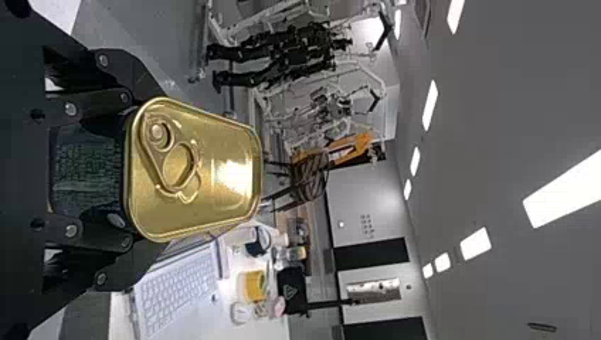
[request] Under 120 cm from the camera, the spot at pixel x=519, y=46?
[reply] Nope
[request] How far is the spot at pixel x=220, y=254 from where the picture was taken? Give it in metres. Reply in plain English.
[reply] The camera sees the spot at pixel x=220, y=254 at a depth of 1.004 m.
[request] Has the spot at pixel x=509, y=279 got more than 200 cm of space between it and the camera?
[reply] Yep
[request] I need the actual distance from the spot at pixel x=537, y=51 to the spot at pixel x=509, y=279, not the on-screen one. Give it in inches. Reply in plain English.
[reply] The 3D distance between the spot at pixel x=537, y=51 and the spot at pixel x=509, y=279 comes to 96.3 in.
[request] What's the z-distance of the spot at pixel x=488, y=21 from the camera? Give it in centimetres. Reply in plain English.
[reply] From the viewpoint of this photo, the spot at pixel x=488, y=21 is 315.8 cm away.
